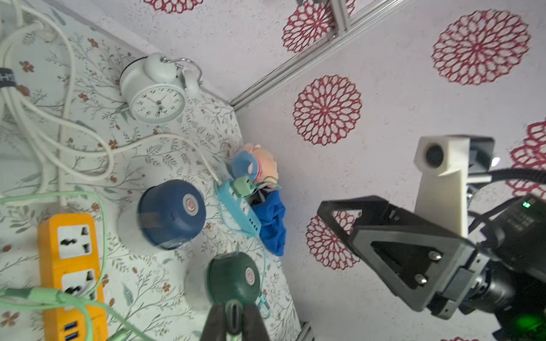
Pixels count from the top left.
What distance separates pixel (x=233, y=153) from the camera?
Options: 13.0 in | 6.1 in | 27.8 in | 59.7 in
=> 27.8 in
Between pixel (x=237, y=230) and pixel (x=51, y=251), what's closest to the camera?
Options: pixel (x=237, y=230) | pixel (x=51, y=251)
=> pixel (x=51, y=251)
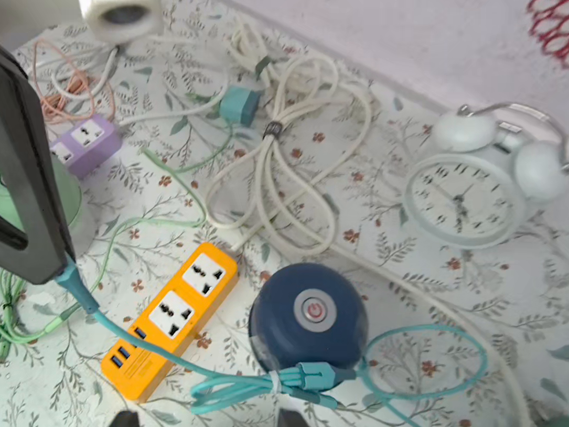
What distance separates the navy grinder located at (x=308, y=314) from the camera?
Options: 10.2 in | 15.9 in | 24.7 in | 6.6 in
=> 10.2 in
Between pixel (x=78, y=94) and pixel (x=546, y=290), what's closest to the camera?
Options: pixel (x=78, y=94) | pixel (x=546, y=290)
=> pixel (x=546, y=290)
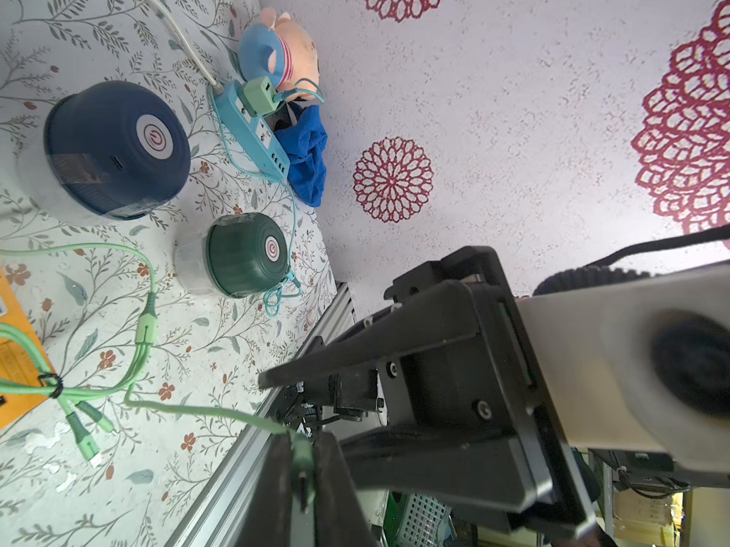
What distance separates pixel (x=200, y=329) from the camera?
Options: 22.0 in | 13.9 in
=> 13.9 in
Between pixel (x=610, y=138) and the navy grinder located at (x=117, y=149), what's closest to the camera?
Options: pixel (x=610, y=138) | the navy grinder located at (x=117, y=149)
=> the navy grinder located at (x=117, y=149)
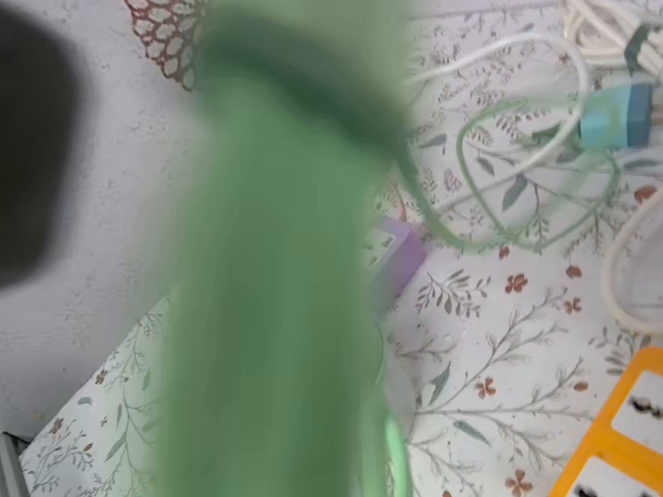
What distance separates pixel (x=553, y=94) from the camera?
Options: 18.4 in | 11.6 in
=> 18.4 in
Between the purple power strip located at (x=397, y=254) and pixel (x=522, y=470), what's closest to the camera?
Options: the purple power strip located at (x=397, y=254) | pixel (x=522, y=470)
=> pixel (x=522, y=470)
